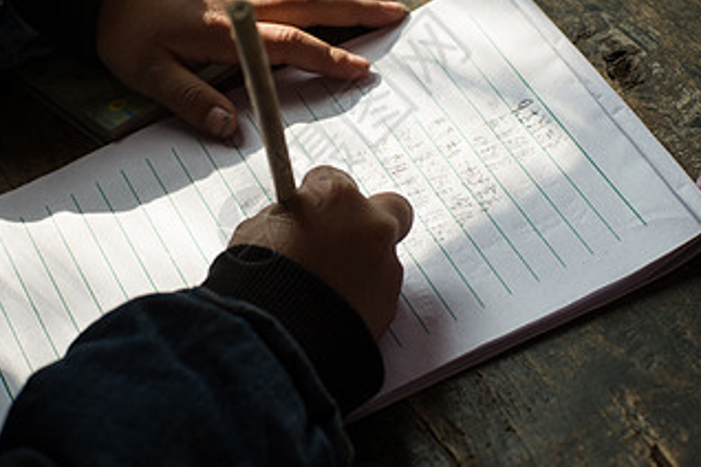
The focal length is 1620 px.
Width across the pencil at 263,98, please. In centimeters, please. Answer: 0.8 centimeters.
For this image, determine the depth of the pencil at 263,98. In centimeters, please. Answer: 56.3 centimeters.
